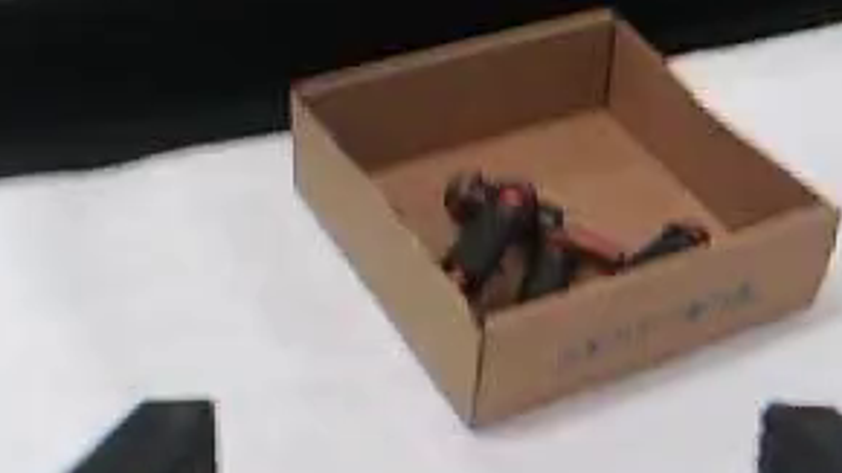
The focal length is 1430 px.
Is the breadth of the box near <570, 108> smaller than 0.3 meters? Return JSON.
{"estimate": true}
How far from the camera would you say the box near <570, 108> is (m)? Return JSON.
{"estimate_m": 0.622}
